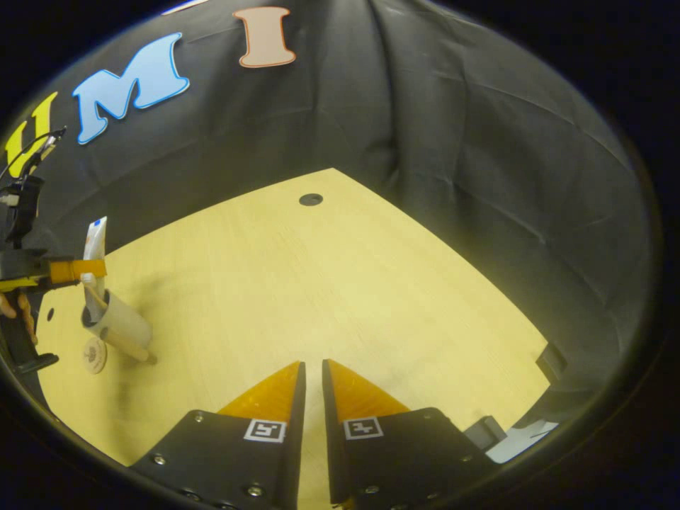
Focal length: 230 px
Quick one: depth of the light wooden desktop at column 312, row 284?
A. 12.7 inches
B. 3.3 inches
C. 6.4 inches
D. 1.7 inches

A. 12.7 inches

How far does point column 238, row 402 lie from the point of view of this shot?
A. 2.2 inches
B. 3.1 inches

B. 3.1 inches

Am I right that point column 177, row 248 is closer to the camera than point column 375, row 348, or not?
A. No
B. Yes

A. No

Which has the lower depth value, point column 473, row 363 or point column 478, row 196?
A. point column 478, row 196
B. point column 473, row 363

B. point column 473, row 363

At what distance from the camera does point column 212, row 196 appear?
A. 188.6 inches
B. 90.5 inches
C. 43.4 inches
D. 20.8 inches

D. 20.8 inches

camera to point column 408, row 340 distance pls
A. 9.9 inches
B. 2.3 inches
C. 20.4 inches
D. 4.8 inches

A. 9.9 inches

